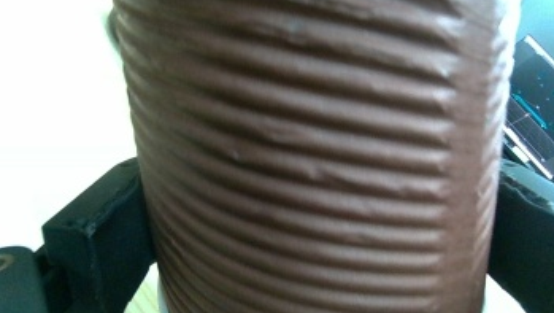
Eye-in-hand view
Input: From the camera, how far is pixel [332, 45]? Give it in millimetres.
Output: roughly 44 millimetres
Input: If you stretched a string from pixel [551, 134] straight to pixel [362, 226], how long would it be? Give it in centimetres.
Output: roughly 202.6 centimetres
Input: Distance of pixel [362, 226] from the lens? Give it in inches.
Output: roughly 2.0 inches
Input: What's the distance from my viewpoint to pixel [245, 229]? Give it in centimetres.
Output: roughly 5.5 centimetres
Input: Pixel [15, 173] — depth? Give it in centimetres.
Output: roughly 12.3 centimetres
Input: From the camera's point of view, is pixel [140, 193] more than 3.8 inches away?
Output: nope
